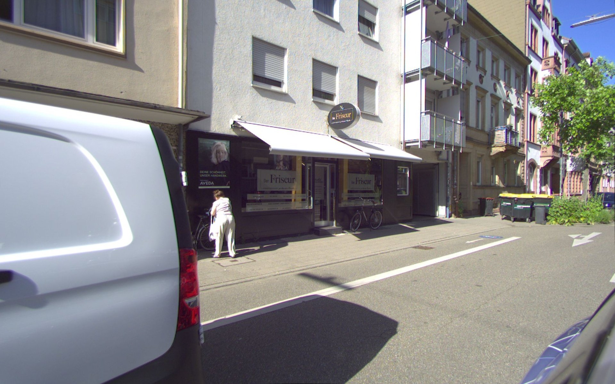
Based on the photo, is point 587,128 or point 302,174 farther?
point 587,128

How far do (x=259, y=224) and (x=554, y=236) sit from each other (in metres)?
9.66

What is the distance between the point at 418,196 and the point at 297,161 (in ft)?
32.6

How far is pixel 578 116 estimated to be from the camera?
15.5 m

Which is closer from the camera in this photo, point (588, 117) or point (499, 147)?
point (588, 117)

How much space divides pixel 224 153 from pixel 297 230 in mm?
3192

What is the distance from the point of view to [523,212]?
50.7 feet

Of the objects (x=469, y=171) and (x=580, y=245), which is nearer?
(x=580, y=245)

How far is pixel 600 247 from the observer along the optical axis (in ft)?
27.7

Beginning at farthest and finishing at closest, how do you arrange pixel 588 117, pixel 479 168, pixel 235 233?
pixel 479 168 → pixel 588 117 → pixel 235 233

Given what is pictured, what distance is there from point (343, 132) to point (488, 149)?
13053mm

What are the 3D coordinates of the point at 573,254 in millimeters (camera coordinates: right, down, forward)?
(6418, 1504, 7548)

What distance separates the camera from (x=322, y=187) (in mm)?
11043

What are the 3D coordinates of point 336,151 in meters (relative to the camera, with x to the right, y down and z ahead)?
(0.85, -0.90, 8.17)

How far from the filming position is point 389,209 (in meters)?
12.8

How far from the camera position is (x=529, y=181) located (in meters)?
24.5

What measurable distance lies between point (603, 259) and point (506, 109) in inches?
712

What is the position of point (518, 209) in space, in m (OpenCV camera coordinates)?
(10.51, 0.99, 15.55)

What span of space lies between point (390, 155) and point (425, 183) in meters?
7.63

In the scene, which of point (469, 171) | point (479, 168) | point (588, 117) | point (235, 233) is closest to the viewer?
point (235, 233)

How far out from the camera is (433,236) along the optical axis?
1059 cm

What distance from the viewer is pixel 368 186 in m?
12.0

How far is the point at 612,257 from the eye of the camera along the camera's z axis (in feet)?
23.5
